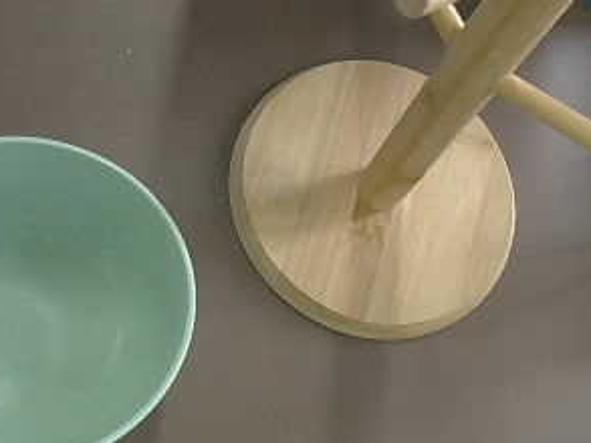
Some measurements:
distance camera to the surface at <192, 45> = 0.48 m.
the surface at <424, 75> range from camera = 0.51 m.
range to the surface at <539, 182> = 0.50 m.
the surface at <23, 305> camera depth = 0.41 m.
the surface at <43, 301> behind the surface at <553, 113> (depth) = 0.07 m.
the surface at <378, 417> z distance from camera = 0.43 m.
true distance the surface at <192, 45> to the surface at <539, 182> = 0.20 m.
